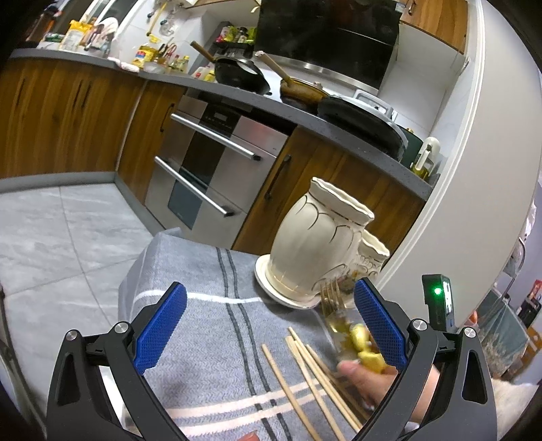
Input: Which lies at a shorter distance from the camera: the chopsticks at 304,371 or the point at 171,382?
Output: The point at 171,382 is nearer the lens.
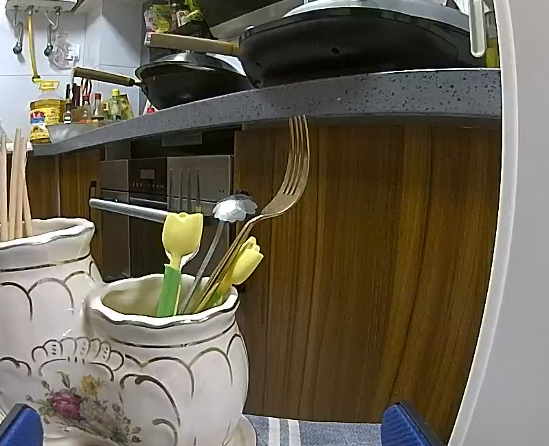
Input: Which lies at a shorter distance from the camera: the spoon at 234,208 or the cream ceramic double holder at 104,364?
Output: The cream ceramic double holder is nearer the lens.
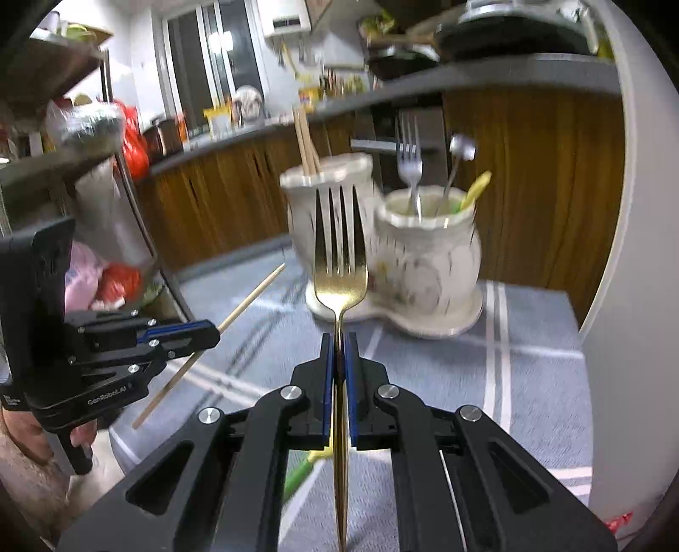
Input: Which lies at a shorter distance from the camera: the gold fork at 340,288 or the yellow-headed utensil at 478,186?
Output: The gold fork is nearer the lens.
